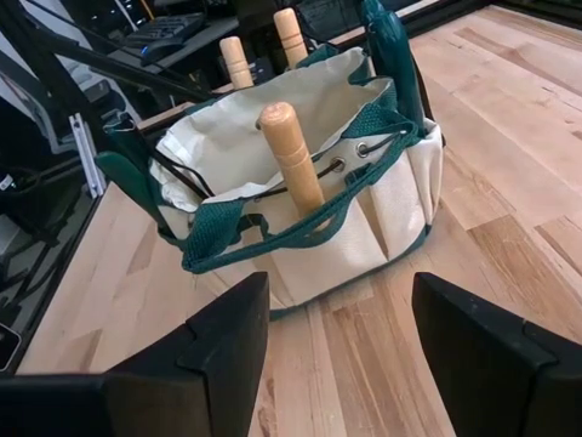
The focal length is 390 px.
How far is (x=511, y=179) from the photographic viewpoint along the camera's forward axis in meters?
0.337

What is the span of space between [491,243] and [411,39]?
0.507m

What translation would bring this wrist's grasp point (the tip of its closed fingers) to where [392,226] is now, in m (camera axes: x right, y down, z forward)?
(0.056, -0.013, 0.167)

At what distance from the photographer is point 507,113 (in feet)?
1.348

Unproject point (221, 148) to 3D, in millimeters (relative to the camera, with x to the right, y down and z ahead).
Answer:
(-58, -59, 331)

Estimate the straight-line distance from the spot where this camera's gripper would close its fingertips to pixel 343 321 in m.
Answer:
0.199

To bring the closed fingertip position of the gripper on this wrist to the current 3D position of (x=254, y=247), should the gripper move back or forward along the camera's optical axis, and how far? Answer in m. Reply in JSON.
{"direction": "forward", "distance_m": 0.115}

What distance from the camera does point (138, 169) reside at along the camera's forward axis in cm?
26.4

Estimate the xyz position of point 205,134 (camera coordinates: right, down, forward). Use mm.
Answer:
(-69, -69, 321)

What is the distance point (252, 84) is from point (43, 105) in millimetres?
2880

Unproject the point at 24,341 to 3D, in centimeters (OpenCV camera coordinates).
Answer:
(-28.3, 13.1, 42.7)

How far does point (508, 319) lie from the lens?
73 mm

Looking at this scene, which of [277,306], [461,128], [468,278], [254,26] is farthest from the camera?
[254,26]

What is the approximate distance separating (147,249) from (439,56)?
50.0cm

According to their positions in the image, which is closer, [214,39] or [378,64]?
[378,64]

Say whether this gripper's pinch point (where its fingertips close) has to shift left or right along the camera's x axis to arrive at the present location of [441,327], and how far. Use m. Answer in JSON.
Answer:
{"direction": "right", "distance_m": 0.017}

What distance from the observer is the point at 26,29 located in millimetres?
585

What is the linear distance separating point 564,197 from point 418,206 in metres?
0.124

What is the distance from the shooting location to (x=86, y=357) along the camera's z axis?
0.380 metres

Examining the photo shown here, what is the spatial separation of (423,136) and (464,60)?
0.366 metres

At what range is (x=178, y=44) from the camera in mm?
1078

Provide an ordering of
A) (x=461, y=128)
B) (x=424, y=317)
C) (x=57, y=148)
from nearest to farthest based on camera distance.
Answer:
(x=424, y=317) → (x=461, y=128) → (x=57, y=148)

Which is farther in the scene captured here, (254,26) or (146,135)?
(146,135)

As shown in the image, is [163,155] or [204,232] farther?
[163,155]

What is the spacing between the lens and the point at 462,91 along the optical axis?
47.8 centimetres

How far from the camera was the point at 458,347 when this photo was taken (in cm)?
7.8

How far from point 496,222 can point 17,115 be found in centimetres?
369.4
